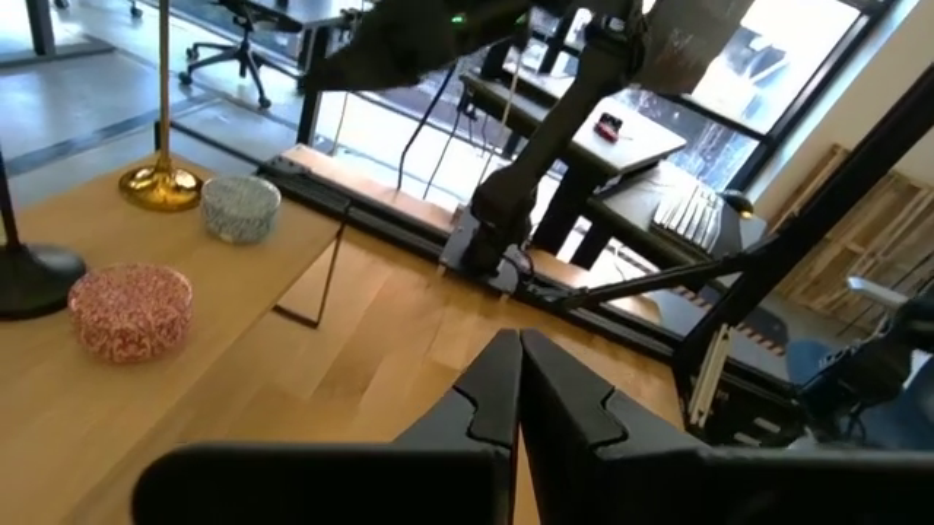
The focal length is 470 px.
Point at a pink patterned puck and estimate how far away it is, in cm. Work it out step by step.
Location: (132, 298)
Endpoints: (130, 264), (130, 362)
Size in pixels = 362 - 264 = 98 px
Real size ≈ 6.3 cm
Distance = focal length × real size / size in pixels = 470 × 6.3 / 98 = 30.2 cm
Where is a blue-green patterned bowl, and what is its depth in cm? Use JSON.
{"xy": [241, 199], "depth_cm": 39.7}
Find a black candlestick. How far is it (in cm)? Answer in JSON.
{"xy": [40, 269], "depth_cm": 29.5}
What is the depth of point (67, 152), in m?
1.832
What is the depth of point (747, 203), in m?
1.365
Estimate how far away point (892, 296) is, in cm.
159.7
